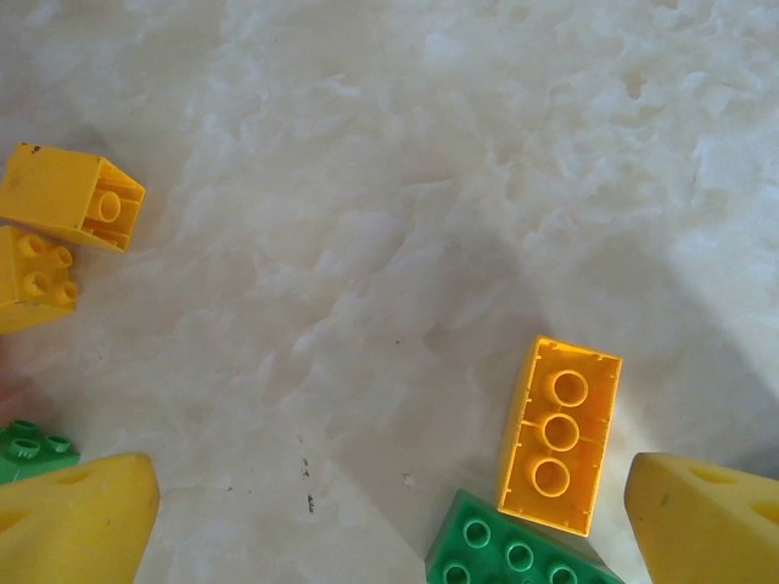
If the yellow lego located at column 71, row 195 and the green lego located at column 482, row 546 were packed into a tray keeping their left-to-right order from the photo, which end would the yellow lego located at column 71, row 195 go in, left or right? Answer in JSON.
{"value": "left"}

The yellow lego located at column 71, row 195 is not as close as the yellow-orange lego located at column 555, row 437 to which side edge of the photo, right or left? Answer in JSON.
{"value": "right"}

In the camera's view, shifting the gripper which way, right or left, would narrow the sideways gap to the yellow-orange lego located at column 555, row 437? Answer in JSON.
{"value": "right"}

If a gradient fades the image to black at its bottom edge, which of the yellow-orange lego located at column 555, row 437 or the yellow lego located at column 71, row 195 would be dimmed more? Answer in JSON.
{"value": "the yellow-orange lego"}

